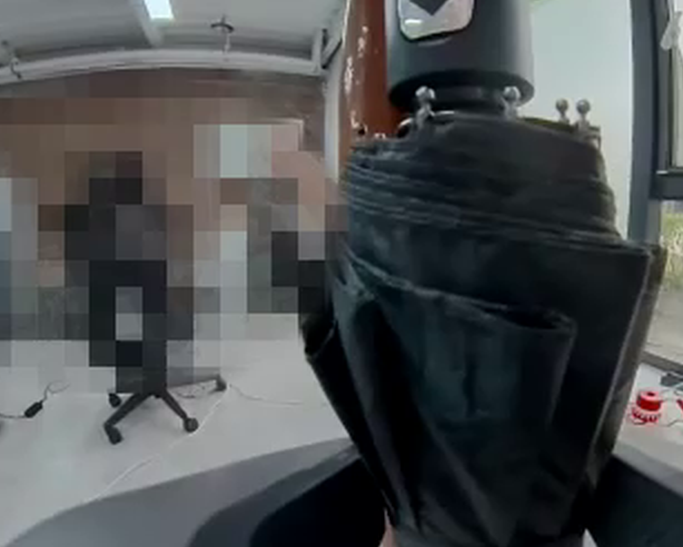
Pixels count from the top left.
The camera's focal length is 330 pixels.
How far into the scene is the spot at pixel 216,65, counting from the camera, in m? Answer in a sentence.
The distance between the lens and the spot at pixel 216,65 is 3.510 m.
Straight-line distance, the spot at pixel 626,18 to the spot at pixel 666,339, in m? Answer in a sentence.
The Euclidean distance from the spot at pixel 626,18 to the spot at pixel 666,339 measures 1.250 m.
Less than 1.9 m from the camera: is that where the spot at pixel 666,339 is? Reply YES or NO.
YES
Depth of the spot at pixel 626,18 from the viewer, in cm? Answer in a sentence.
From the viewpoint of this photo, the spot at pixel 626,18 is 74.9 cm away.
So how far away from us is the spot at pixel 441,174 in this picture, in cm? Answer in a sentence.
The depth of the spot at pixel 441,174 is 6.1 cm.
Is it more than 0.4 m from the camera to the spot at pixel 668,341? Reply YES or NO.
YES
